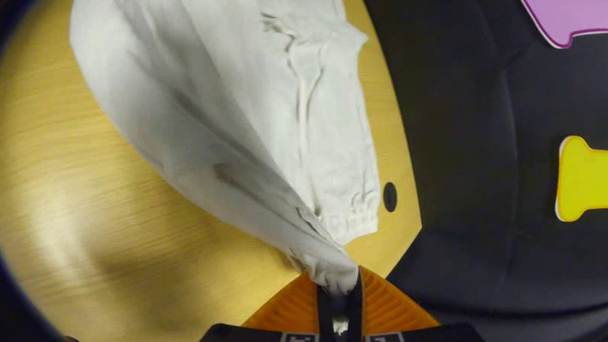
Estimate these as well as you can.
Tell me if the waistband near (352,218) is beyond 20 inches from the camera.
no
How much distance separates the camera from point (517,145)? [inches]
roughly 11.3 inches
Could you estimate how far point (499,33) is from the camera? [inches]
roughly 9.0 inches
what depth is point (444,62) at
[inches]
roughly 13.5 inches
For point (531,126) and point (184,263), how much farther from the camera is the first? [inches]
roughly 4.1 inches
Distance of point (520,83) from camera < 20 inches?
yes
